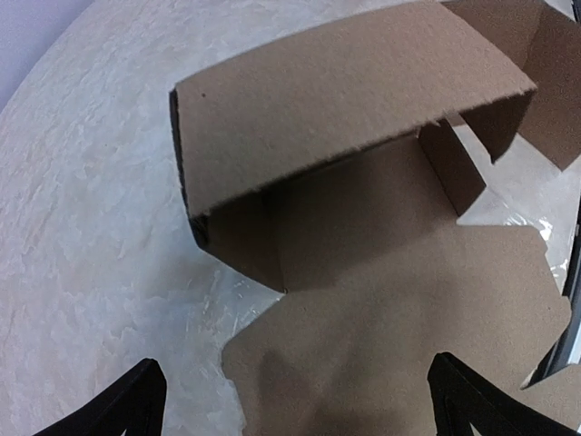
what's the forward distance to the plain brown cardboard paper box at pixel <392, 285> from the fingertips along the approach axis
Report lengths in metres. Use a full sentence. The approach-axis offset between the TCP and the plain brown cardboard paper box at pixel <392, 285> is 0.067 m.
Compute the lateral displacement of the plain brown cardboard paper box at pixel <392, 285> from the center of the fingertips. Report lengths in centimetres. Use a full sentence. I need to move sideways to line up with the plain brown cardboard paper box at pixel <392, 285>, and the move is 5.3 cm to the right.
